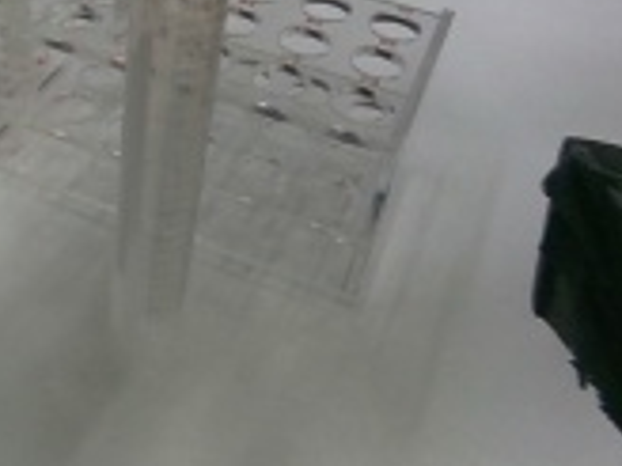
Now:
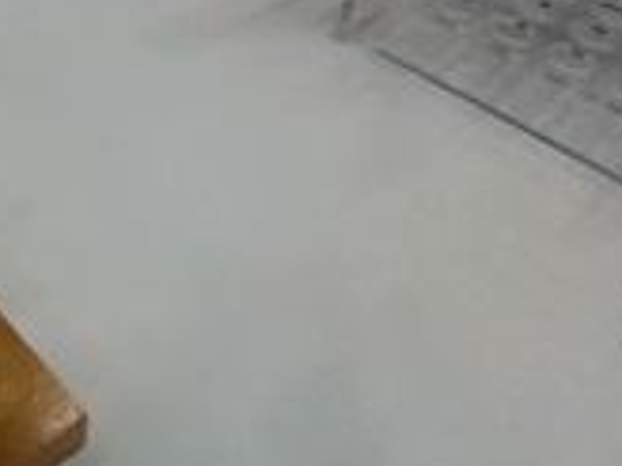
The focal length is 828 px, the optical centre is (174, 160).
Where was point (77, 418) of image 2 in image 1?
out of view
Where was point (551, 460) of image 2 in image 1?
out of view
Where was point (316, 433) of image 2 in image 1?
out of view
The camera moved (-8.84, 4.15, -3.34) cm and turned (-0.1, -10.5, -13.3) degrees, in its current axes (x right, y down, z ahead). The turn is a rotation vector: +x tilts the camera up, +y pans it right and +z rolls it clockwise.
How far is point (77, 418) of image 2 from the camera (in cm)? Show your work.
In image 1: out of view, so can't triangulate
Depth ≈ 19.8 cm
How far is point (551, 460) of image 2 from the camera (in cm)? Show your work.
In image 1: out of view, so can't triangulate
Depth ≈ 21.9 cm
